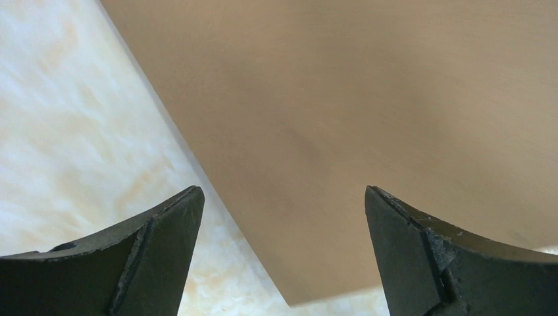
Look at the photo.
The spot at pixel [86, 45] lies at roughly 10.8 inches from the camera.
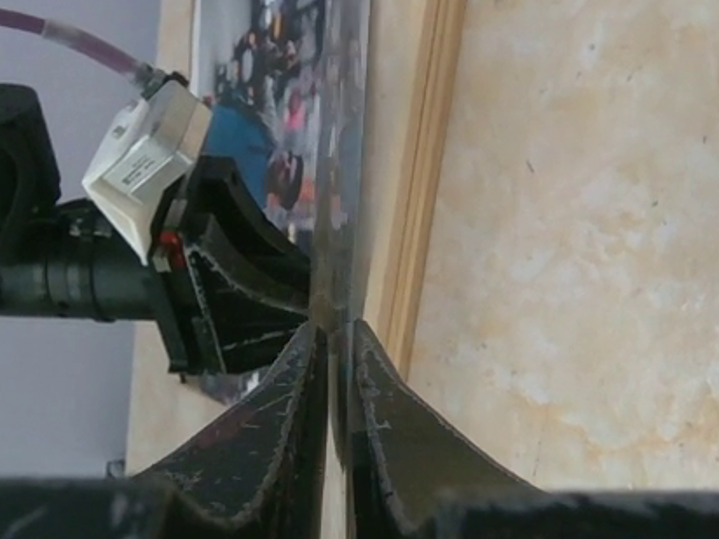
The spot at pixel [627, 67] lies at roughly 11.3 inches from the camera.
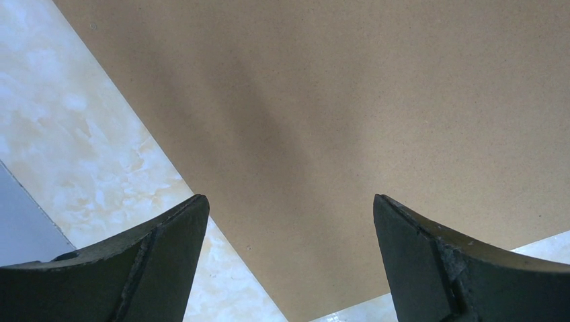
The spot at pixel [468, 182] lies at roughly 8.7 inches from the camera.
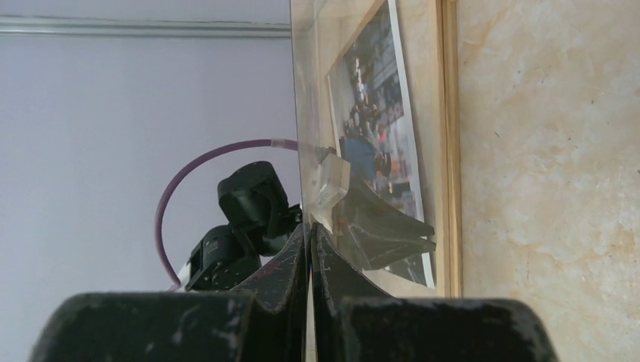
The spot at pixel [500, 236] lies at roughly 12.3 inches from the camera.
